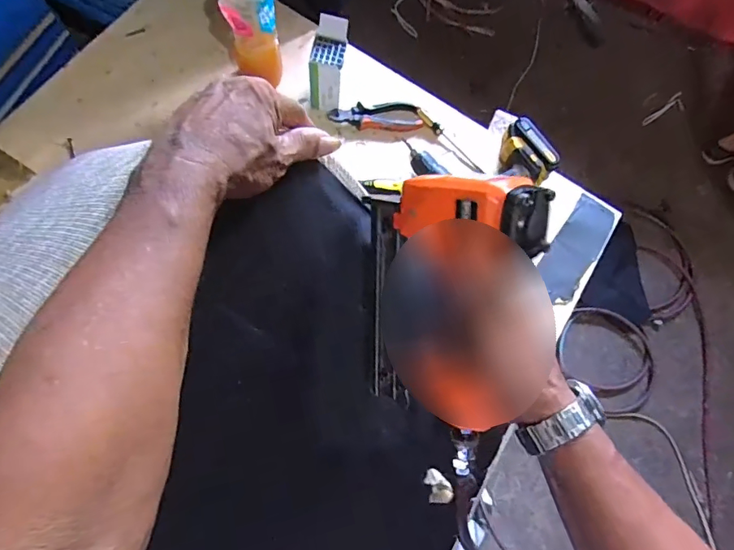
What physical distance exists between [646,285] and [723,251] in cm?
24.3

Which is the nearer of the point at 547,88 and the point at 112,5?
the point at 112,5

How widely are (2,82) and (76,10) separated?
7.53 inches

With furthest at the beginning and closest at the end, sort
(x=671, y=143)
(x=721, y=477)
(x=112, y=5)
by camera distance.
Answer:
(x=671, y=143) > (x=721, y=477) > (x=112, y=5)

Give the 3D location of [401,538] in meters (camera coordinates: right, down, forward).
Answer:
(0.046, 0.342, 0.616)

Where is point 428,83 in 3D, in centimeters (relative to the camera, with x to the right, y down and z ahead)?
(19.3, -60.0, 147.9)

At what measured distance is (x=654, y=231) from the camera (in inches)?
54.76

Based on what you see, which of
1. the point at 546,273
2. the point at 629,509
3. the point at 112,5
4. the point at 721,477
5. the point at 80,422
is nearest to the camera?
the point at 80,422

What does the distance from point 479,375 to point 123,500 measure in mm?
234

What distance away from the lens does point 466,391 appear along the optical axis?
1.179 feet

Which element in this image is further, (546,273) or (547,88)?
(547,88)

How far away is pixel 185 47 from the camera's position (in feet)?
2.872

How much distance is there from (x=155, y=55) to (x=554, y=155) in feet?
2.361

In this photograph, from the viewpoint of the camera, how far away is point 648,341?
4.103 ft

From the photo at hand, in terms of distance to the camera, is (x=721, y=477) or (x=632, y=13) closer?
(x=721, y=477)

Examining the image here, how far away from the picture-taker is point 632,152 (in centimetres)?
143.0

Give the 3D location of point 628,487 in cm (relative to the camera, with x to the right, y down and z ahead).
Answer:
(17.0, 13.7, 30.0)

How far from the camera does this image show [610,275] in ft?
4.151

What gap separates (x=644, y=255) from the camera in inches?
53.56

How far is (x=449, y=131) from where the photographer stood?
2.824 ft

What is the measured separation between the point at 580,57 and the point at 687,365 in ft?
3.211

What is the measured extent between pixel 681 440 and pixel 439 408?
1144 millimetres

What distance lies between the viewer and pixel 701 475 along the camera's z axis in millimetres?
1161
